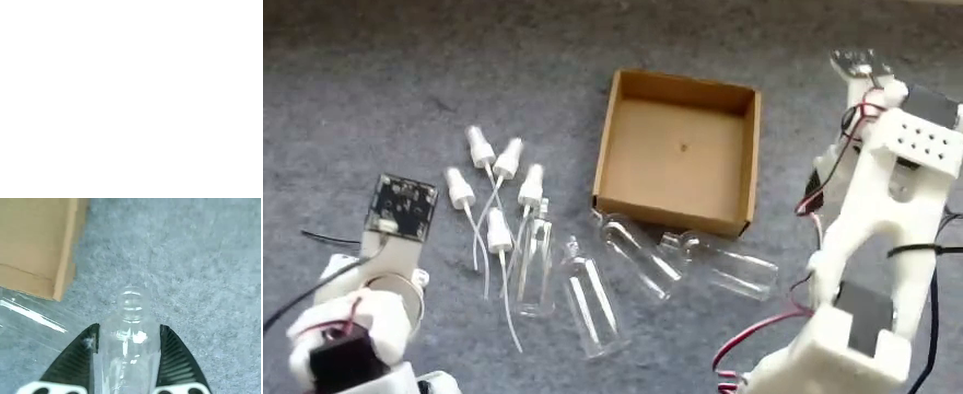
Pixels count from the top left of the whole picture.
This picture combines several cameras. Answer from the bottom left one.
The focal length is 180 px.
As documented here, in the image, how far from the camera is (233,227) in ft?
0.578

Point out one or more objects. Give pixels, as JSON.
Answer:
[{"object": "clear bottle", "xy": [129, 354]}]

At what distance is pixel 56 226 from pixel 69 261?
1.86 inches

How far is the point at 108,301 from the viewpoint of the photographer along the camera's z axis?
0.200 metres

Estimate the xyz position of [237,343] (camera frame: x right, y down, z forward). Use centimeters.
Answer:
(12.4, 5.7, 22.3)

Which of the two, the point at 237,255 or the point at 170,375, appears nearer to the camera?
the point at 170,375

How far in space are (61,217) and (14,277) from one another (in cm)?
6.9

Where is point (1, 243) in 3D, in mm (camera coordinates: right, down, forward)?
(-129, -50, 176)

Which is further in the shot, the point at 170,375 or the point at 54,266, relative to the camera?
the point at 54,266

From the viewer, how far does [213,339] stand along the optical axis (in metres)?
0.220

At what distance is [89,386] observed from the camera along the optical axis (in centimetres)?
8.0

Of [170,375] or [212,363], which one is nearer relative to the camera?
[170,375]

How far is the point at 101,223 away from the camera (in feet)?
0.565

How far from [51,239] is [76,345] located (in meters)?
0.120

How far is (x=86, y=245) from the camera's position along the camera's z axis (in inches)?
7.05

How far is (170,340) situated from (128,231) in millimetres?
114

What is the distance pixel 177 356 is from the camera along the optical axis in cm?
9.5

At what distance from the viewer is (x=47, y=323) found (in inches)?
8.22
